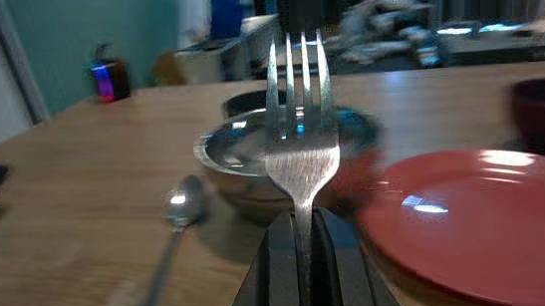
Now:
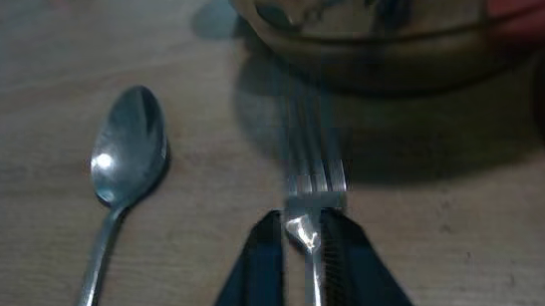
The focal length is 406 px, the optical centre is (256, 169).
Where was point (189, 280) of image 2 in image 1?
[211, 263]
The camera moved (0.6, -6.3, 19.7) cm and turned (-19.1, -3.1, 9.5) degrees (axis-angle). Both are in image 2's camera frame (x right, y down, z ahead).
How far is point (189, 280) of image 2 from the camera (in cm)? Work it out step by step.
Same point in image 1: (211, 263)
Lens distortion: small
Without the rotation = (211, 263) rotated by (19.1, 3.1, -9.5) degrees = (239, 131)
Disparity in y = 131 - 280 = -149 px
Pixels from centre = 131 - 169 = -38 px
Depth = (focal length · move down - pixels from centre · move ahead) / disparity = (406 · (-6.3) - (-38) · 19.7) / (-149) = (-2557.8 - (-748.6)) / (-149) = -1809.2 / (-149) = 12.1 cm
